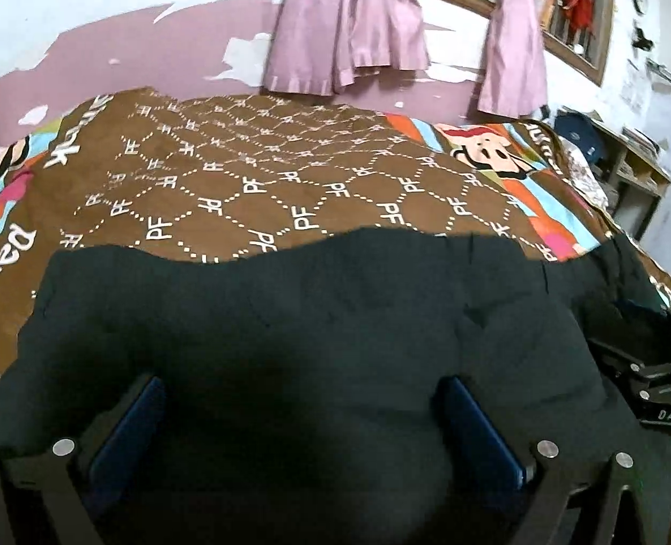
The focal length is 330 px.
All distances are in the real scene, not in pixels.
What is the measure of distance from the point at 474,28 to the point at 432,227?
0.982 meters

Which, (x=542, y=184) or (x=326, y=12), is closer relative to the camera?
(x=326, y=12)

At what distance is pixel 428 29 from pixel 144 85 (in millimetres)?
884

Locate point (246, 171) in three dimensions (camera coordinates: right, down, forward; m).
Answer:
(-0.112, -0.130, 0.398)

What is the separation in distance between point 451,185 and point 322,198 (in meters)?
0.188

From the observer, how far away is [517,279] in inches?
7.49

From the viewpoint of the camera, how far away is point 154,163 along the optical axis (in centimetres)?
45.0

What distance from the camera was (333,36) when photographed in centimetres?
70.6

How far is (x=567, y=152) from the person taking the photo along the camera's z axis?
89.7 cm

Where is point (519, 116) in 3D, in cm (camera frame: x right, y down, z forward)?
(71.2, -59.0, 100.5)

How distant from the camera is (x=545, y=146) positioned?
2.945 feet

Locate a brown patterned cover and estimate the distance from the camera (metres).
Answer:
(279, 184), 0.398 metres

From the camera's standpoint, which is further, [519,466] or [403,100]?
[403,100]

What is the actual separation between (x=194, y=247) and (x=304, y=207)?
145 mm

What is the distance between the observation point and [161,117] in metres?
0.505

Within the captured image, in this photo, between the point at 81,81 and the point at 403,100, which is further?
the point at 403,100

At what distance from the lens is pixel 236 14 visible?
2.177ft

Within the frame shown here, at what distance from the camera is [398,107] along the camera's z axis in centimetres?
98.9
